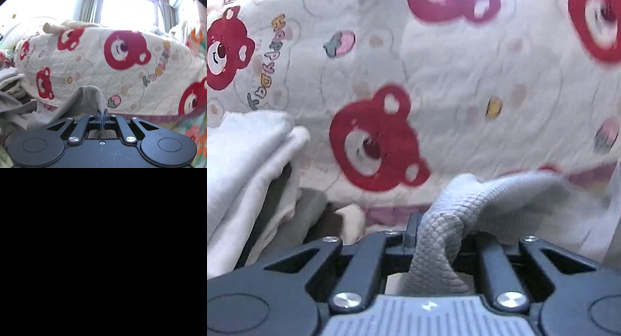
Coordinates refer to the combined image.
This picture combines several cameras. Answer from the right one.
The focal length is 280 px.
* **camera range to pixel (255, 47) (millimetres):** 575
* **pixel (298, 194) / pixel (591, 90) distance (millimetres):** 623
* **pixel (316, 204) z distance from camera (millimetres):** 482
* **closest between pixel (615, 15) and pixel (217, 252):** pixel (217, 252)
* **pixel (463, 80) observed depth (millimetres):** 530
* **pixel (255, 47) → pixel (316, 204) length (millimetres):** 437
